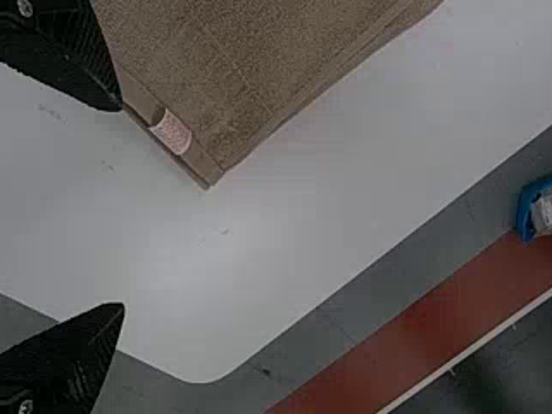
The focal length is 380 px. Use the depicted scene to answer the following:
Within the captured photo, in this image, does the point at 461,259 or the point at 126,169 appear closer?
the point at 126,169

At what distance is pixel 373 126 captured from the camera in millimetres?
323

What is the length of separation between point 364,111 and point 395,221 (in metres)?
0.134

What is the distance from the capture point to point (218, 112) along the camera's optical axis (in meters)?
0.262

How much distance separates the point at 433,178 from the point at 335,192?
4.35 inches

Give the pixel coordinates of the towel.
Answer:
[204, 69]

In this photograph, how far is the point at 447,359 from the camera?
2433 mm

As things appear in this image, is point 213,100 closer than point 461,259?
Yes

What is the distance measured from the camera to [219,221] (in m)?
0.321

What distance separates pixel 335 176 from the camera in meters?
0.337

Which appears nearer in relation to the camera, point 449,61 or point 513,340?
point 449,61

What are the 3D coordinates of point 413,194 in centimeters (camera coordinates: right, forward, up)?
(13.9, 38.0, 1.3)

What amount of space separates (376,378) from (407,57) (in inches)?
91.20

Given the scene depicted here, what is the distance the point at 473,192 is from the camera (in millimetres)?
1686

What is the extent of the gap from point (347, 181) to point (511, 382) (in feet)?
11.633

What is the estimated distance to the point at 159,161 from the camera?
276 mm

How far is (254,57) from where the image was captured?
0.828 ft

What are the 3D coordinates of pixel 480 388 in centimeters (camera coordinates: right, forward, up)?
(157.9, 288.6, -140.7)
